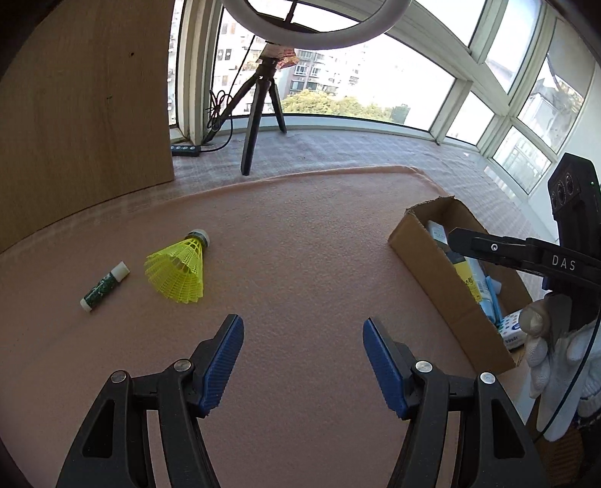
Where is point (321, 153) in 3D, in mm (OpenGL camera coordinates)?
(41, 185, -454)

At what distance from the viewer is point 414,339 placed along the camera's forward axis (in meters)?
0.232

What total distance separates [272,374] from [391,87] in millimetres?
774

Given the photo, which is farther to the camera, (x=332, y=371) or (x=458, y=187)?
(x=458, y=187)

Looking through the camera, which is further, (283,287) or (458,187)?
(458,187)

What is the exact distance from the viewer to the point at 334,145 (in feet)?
1.629

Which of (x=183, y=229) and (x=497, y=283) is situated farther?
(x=497, y=283)

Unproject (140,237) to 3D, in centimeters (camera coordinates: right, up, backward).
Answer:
(-19.6, 1.0, -24.0)

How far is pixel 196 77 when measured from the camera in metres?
0.286

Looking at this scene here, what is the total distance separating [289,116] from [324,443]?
23.71 inches

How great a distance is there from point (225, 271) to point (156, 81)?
0.267 meters

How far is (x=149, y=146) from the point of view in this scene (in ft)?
0.853

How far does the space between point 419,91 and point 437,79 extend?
0.375ft

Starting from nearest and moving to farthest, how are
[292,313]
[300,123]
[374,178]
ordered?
[292,313], [374,178], [300,123]

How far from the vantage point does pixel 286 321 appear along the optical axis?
0.720 ft

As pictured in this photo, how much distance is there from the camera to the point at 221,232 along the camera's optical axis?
271 mm

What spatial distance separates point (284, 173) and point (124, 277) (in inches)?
11.22

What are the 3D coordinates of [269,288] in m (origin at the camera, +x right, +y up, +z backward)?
(-0.032, -0.046, -0.238)

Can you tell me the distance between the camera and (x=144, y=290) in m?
0.202

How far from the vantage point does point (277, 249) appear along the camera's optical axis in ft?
0.896

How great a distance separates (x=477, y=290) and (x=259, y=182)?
1.173 ft

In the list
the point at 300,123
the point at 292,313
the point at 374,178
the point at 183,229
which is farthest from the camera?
the point at 300,123

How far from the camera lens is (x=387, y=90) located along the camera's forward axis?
0.570 m
